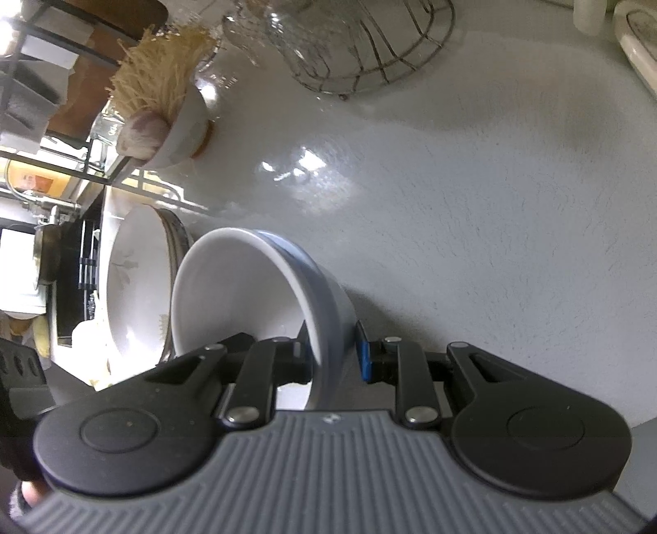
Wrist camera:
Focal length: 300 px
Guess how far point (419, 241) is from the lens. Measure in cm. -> About 18.6cm.
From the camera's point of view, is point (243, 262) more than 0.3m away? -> no
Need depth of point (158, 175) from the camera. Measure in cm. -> Roughly 37.1cm.
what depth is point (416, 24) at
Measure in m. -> 0.197m from the camera.
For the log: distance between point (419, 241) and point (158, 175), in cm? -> approx 37.0cm
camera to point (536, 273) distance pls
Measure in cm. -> Depth: 14.7cm.
